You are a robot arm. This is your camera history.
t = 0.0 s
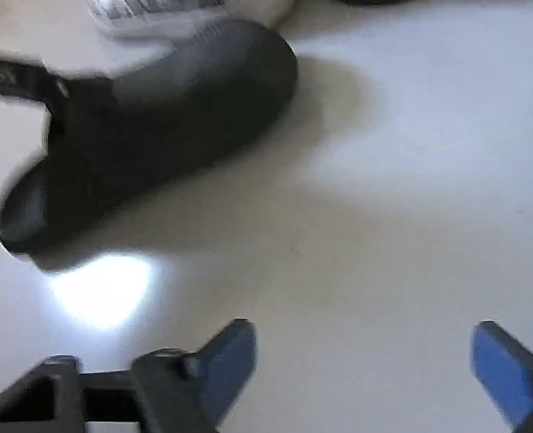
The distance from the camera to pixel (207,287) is 325mm.
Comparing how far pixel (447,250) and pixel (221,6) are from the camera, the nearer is pixel (447,250).
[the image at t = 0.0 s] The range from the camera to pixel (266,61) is 320mm.
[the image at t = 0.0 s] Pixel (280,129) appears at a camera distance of 357mm.
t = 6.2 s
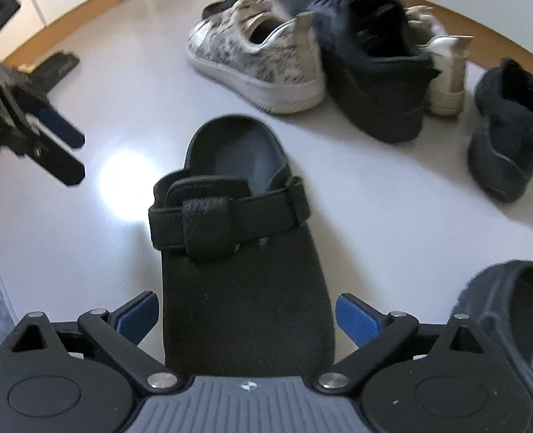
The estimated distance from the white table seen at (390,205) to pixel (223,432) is 253mm.
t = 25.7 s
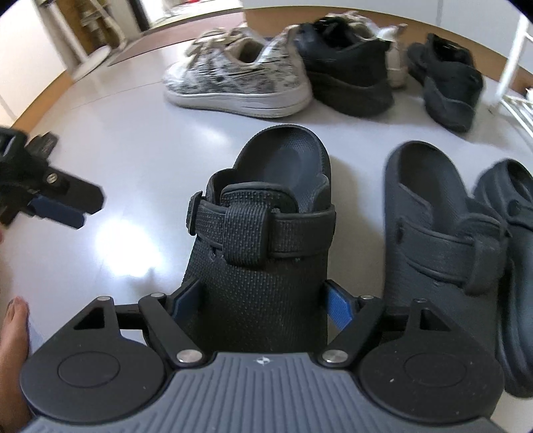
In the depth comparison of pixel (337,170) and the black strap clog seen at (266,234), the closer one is the black strap clog seen at (266,234).
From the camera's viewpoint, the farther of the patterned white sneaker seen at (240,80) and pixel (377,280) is the patterned white sneaker seen at (240,80).
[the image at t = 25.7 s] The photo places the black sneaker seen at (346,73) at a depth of 261mm.
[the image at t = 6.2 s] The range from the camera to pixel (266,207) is 162mm.
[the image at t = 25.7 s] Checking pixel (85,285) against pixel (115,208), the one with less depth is pixel (85,285).
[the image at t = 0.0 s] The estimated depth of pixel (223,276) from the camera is 324mm.
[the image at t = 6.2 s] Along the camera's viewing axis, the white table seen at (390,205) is 256mm out.
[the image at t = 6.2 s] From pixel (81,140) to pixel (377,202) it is 287mm.
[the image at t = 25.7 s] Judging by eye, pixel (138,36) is 879mm from the camera.
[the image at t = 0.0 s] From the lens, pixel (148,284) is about 349mm away.
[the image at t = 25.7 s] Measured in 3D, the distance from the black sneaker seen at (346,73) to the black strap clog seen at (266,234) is 268mm.
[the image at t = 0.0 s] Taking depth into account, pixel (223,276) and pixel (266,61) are 143mm apart.
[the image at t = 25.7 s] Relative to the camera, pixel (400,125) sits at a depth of 284mm.
